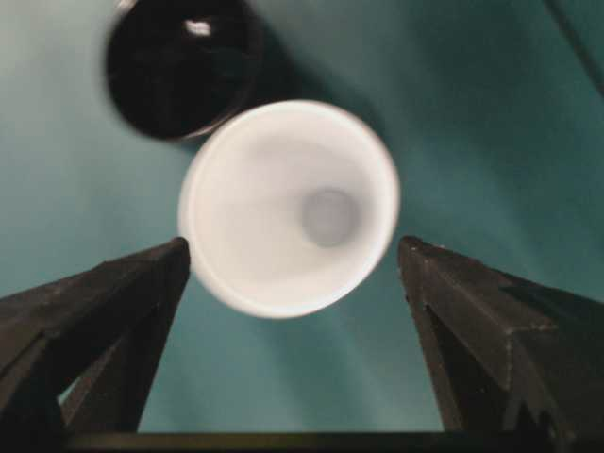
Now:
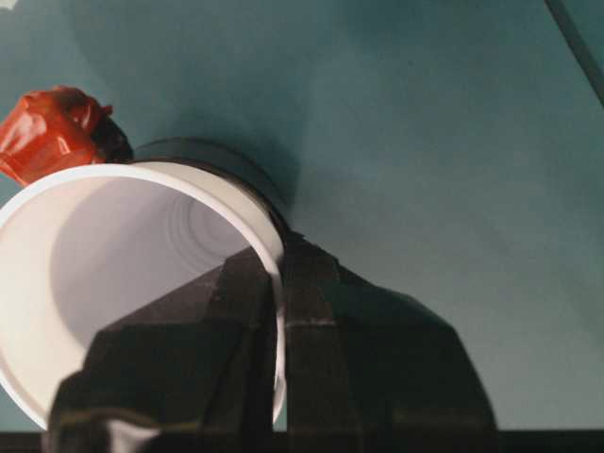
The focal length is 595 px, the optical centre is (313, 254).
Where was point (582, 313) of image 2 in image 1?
[546, 200]
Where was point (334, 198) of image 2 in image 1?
[336, 83]
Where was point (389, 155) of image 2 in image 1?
[380, 50]
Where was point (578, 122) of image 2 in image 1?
[529, 26]
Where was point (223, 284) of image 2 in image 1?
on the gripper
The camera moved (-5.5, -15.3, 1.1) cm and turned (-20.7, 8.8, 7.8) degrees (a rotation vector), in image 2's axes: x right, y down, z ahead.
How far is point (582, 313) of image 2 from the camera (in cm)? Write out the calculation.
Same point in image 1: (546, 200)
Lens distortion: small
Corrected for the turn = (546, 200) rotated by (20.7, -8.8, -7.8) degrees = (440, -54)
Disparity in y = -54 - 313 = -367 px
Pixels from centre = -54 - 254 = -308 px
Depth = (focal length * move down - pixels from centre * move ahead) / disparity = (595 * (-15.3) - (-308) * 1.1) / (-367) = (-9103.5 - (-338.8)) / (-367) = -8764.7 / (-367) = 23.9 cm
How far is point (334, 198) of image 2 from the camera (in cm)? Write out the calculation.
Same point in image 1: (336, 83)
Lens distortion: small
Corrected for the turn = (336, 83) rotated by (20.7, -8.8, -7.8) degrees = (193, -188)
Disparity in y = -188 - 198 = -386 px
Pixels from centre = -188 - 254 = -442 px
Depth = (focal length * move down - pixels from centre * move ahead) / disparity = (595 * (-15.3) - (-442) * 1.1) / (-386) = (-9103.5 - (-486.2)) / (-386) = -8617.3 / (-386) = 22.3 cm
